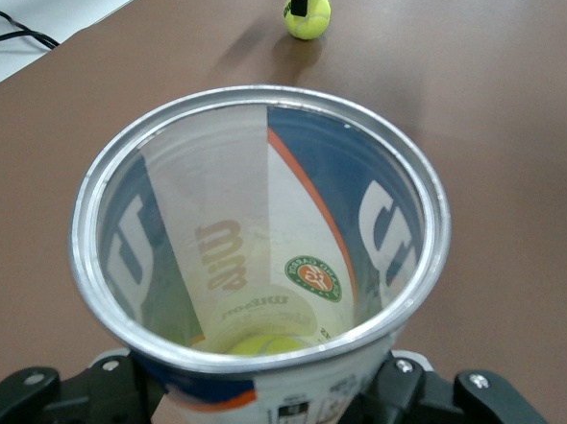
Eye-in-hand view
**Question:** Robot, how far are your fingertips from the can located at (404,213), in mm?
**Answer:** 86 mm

